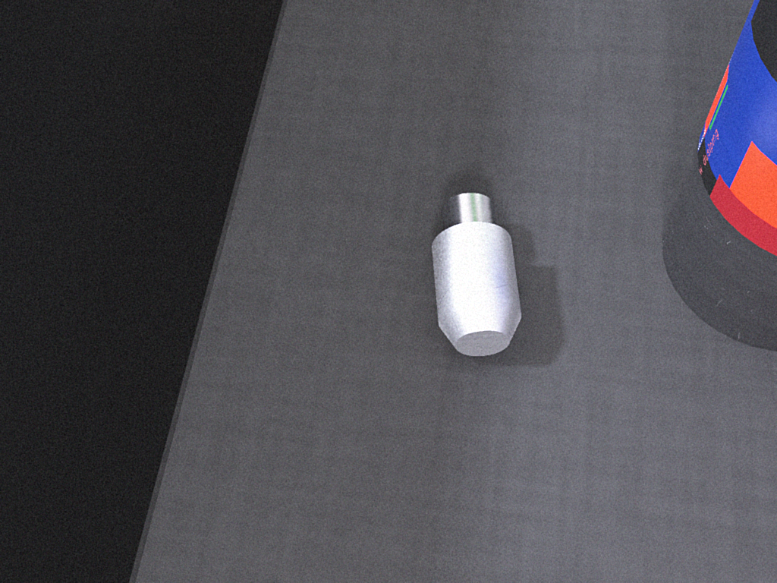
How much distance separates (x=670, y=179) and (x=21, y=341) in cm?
19.7

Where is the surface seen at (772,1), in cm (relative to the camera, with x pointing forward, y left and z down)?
(21.2, -7.7, -5.8)

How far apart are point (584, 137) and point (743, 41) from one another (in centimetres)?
8.9

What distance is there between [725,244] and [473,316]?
6.4 centimetres

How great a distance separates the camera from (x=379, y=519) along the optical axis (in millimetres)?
256

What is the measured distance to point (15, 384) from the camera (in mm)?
312

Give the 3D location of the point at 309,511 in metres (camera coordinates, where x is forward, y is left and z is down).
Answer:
(0.257, 0.019, 0.053)

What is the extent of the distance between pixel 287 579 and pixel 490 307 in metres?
0.082

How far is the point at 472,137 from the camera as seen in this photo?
1.039 feet

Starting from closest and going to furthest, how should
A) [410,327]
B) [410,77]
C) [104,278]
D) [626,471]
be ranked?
[626,471] < [410,327] < [410,77] < [104,278]

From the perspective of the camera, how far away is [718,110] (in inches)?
9.70

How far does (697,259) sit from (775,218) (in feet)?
0.116

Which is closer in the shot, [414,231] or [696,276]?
[696,276]

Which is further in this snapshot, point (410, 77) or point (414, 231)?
point (410, 77)

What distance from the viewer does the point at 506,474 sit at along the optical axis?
262 millimetres

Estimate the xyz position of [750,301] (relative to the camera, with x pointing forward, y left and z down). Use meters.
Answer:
(0.266, -0.091, 0.003)

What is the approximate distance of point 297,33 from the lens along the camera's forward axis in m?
0.338

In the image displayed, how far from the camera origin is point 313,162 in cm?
31.2

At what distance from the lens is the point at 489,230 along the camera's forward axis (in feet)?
0.900

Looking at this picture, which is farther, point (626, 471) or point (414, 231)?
point (414, 231)

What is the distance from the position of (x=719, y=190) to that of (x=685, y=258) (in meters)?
0.031

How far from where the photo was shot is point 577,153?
314 mm

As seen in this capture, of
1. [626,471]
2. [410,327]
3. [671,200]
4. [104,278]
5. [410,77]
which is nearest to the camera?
[626,471]
